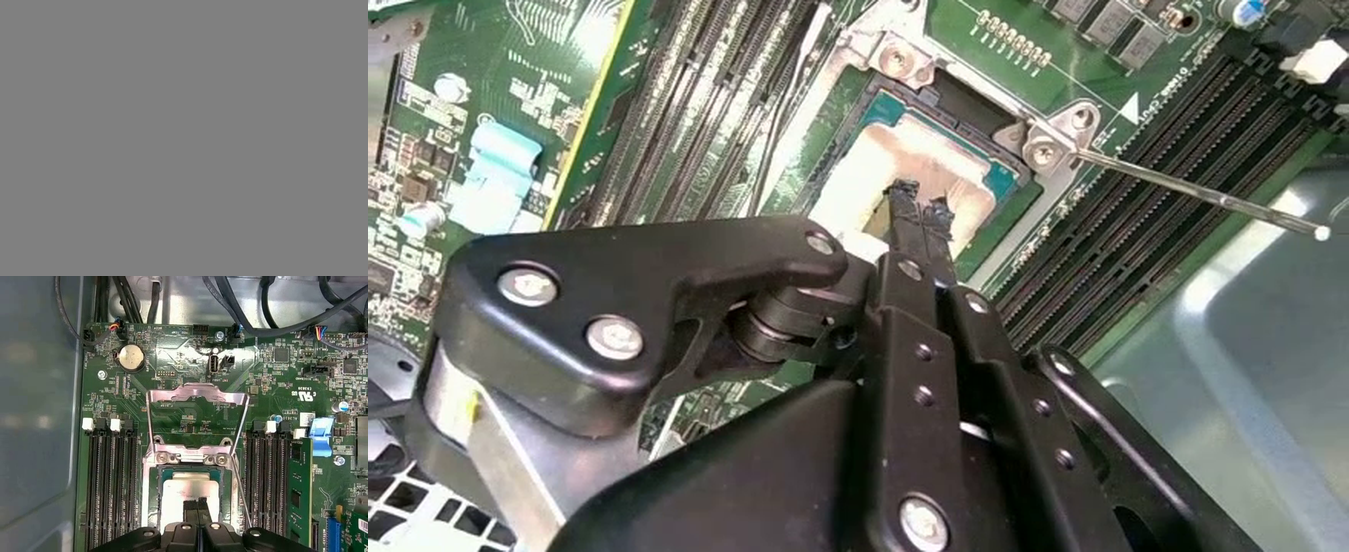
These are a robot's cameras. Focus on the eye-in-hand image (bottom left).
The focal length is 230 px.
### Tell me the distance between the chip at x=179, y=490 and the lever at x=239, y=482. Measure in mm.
48 millimeters.

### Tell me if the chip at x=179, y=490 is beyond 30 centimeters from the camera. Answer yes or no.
No.

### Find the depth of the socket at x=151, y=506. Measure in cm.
17.9 centimeters.

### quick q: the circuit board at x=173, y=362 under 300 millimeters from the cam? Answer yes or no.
Yes.

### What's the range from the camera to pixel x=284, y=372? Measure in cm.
18.7 centimeters.

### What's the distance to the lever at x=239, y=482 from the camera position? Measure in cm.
18.0 centimeters.

